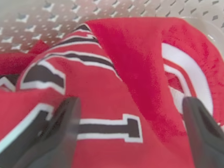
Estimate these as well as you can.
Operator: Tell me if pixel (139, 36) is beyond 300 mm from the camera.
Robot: no
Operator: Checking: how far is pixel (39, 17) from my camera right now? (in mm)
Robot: 125 mm
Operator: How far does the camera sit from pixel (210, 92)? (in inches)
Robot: 6.3 in
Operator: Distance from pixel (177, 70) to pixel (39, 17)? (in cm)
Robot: 8.3 cm
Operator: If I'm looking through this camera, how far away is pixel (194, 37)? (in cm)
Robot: 15.3 cm
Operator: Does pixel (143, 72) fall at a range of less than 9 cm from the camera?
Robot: no
